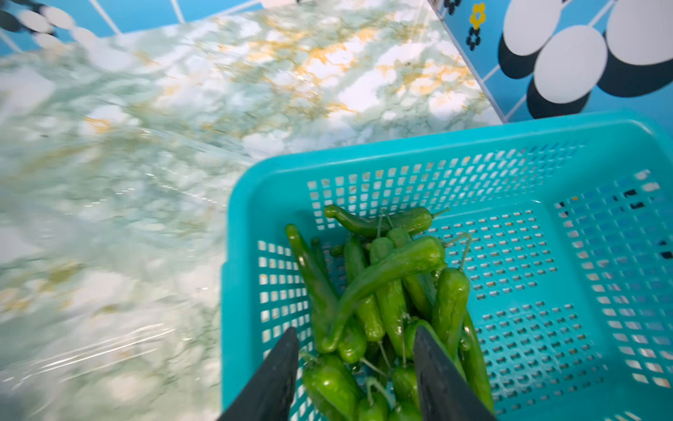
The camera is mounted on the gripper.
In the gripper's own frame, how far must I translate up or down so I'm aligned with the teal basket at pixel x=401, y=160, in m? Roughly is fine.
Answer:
up: 0.04 m
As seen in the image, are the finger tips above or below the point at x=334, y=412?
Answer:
above
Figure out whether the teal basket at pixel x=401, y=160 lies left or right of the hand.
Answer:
right
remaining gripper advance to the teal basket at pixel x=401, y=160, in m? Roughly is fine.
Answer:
0.11 m
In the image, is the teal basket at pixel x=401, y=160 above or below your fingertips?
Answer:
above
